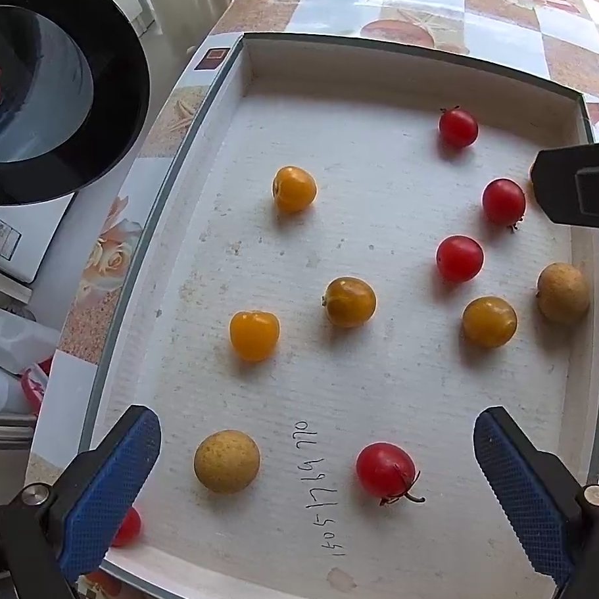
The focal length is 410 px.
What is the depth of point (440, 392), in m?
0.168
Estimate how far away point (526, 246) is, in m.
0.186
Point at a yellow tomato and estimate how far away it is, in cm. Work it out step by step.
Location: (252, 331)
Edge pixels: (254, 311), (254, 361)
Apparent span = 361 - 311 = 50 px
Actual span ≈ 2.1 cm
Distance = focal length × actual span / apparent span = 410 × 2.1 / 50 = 17.2 cm
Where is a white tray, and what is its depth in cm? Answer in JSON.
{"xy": [434, 580], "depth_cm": 14.2}
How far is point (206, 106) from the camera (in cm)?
19.3
